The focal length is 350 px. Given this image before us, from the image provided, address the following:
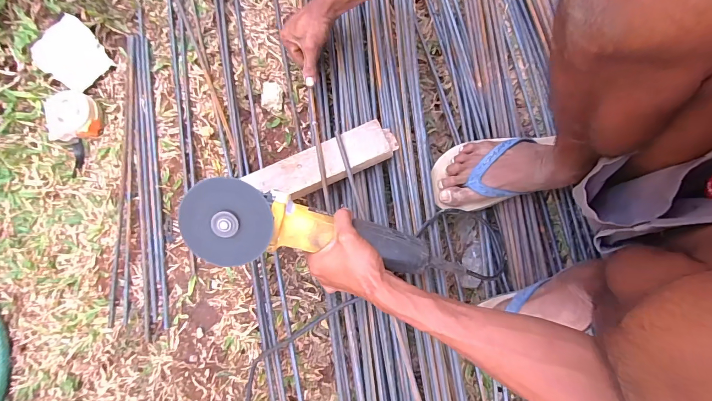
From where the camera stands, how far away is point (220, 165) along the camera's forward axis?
1.983 ft

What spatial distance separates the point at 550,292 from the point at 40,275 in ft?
2.76

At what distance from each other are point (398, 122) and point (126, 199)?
0.49 meters

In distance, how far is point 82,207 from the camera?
61.1 cm

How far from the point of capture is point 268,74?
25.29 inches

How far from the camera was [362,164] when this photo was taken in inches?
20.25

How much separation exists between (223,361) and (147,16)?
2.072 ft

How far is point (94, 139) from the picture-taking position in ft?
2.00

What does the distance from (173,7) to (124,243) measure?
1.445 feet

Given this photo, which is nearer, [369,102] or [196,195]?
[196,195]

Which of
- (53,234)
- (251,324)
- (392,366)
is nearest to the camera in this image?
(392,366)

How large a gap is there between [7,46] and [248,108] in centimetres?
46.8

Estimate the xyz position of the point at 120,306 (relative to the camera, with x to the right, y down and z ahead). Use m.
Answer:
(-0.398, 0.179, 0.585)

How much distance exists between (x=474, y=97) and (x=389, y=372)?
18.27 inches

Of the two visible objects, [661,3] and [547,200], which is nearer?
[661,3]

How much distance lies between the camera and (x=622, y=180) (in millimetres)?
344

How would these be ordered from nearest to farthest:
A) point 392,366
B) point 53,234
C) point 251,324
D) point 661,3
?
point 661,3 → point 392,366 → point 251,324 → point 53,234

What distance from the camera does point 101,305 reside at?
0.59m

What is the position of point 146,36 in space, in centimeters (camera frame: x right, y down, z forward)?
(-38.5, -30.1, 63.6)

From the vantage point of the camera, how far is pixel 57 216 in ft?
2.03

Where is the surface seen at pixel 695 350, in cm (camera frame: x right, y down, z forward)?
(13.0, 5.7, 13.2)

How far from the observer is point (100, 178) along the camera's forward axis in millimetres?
606

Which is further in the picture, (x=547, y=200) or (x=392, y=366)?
(x=547, y=200)
